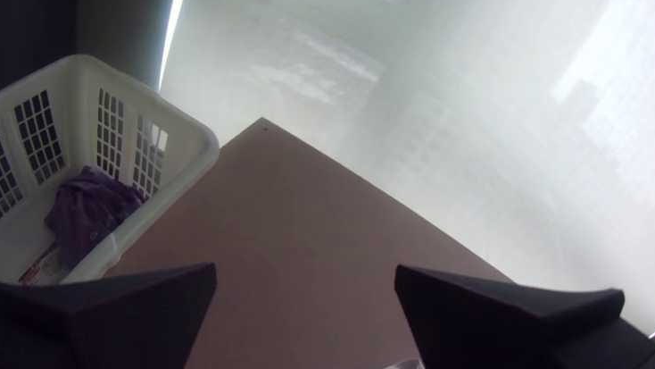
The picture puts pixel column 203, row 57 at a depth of 25.2 inches.
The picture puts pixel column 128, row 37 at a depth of 27.2 inches.
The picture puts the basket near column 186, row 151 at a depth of 17.1 inches.
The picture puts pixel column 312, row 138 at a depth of 25.9 inches.
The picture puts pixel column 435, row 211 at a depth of 25.3 inches.
